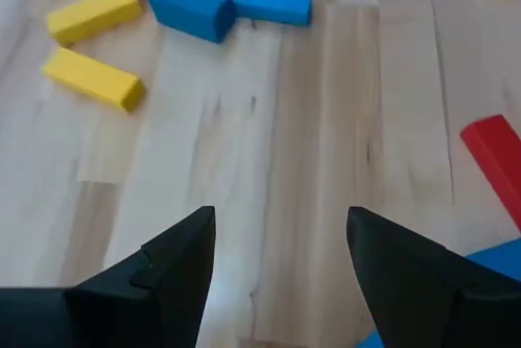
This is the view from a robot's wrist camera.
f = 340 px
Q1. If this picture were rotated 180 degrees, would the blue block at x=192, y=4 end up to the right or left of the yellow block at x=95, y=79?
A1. left

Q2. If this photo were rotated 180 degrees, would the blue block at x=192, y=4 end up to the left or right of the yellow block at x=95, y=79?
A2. left

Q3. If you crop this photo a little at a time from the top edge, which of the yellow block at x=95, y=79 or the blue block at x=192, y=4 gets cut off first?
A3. the blue block

